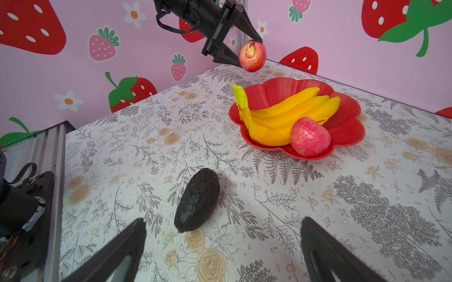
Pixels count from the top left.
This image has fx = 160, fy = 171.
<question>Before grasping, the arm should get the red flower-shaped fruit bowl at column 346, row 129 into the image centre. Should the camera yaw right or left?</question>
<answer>right</answer>
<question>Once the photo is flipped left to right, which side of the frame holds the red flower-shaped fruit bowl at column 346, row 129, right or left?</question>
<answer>left</answer>
